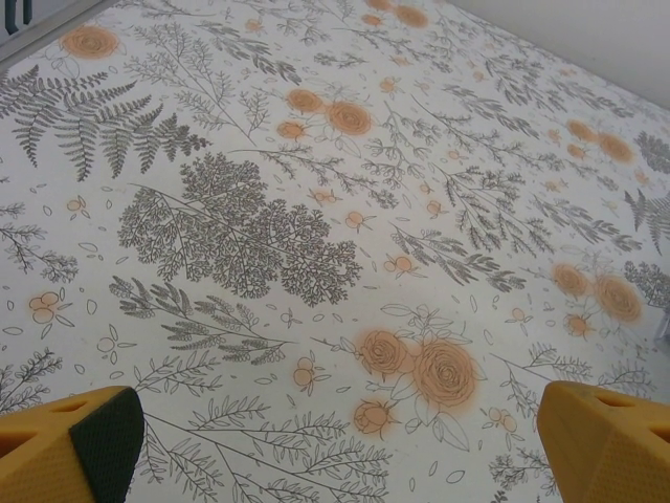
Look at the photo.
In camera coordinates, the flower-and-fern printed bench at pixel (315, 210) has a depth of 29.6cm.
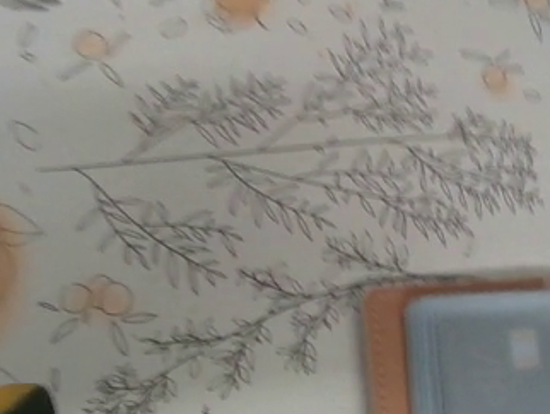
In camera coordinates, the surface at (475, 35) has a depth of 22.7cm.
